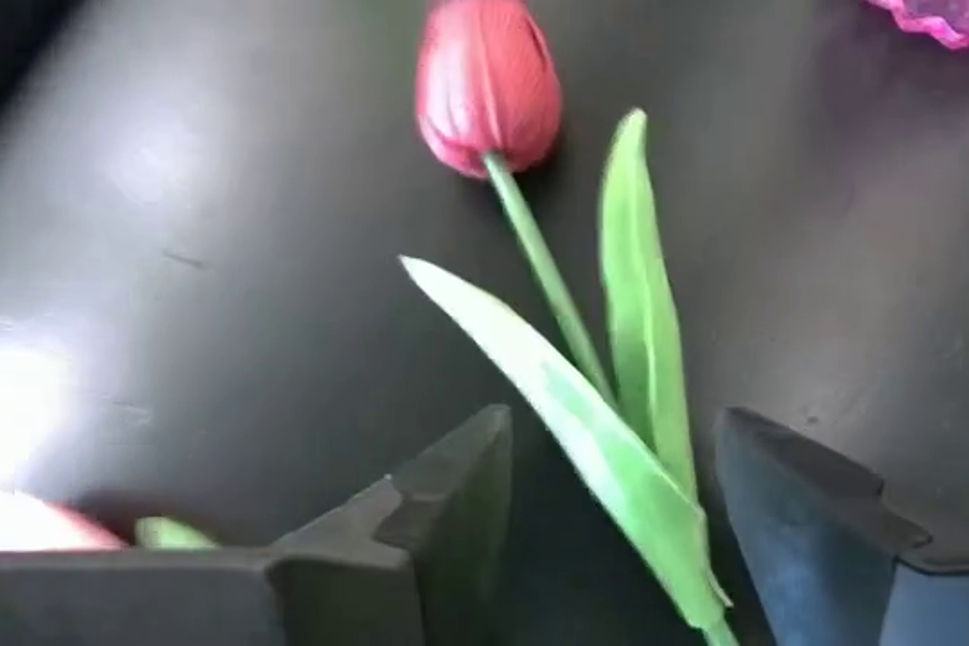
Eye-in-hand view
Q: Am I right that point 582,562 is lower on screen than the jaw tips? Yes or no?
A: Yes.
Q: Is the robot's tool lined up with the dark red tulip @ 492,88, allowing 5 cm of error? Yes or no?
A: No.
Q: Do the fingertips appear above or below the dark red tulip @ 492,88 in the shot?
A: Below.
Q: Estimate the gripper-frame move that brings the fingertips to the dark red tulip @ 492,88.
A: 2.6 cm to the left, 6.1 cm up, 4.0 cm forward.
